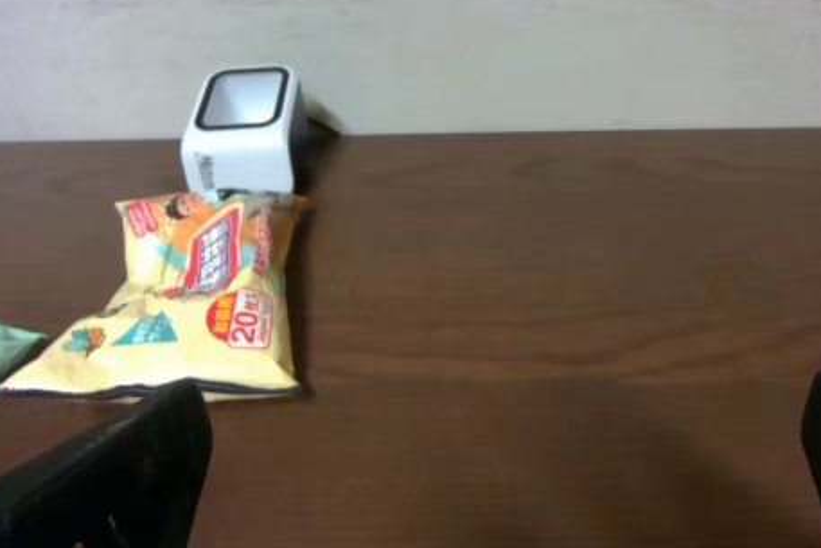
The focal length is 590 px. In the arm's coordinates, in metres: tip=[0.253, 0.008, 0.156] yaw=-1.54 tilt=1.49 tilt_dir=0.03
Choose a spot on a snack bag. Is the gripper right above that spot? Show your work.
Snack bag: pixel (189, 322)
Spot straight below the gripper: below the image
Offset right in the image ≈ -0.165 m
Offset up in the image ≈ 0.169 m
Image right, in the arm's axes = (cos(yaw), sin(yaw)) = (cos(-1.54), sin(-1.54)) = (0.031, -1.000)
Image up, in the arm's axes = (-sin(yaw), cos(yaw)) = (1.000, 0.031)
Move = offset right × image right + offset up × image up = -0.165 × (0.031, -1.000) + 0.169 × (1.000, 0.031) = (0.164, 0.170) m
Target = tip + move = (0.253, 0.008) + (0.164, 0.170) = (0.417, 0.178) m
Length of the move = √(0.164² + 0.170²) = 0.236 m
Lined up (within 0.02 m)? 0.236 ≥ 0.02, so no
